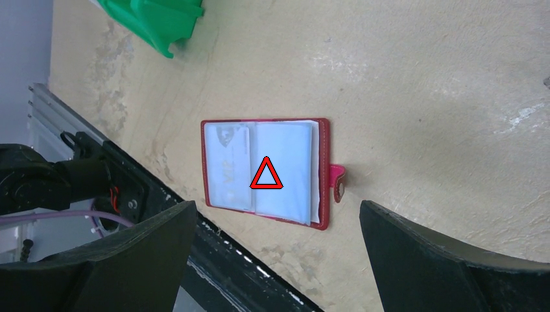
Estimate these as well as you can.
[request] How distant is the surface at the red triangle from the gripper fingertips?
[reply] My estimate: 13.5 centimeters.
